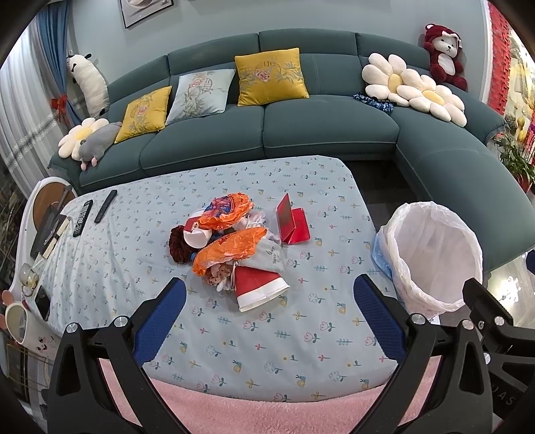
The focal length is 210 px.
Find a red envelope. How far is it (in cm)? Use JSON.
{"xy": [292, 223], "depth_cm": 36.4}
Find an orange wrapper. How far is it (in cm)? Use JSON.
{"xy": [238, 244], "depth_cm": 31.0}
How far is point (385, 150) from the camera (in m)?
0.882
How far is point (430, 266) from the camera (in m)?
0.415
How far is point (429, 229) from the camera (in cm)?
38.9
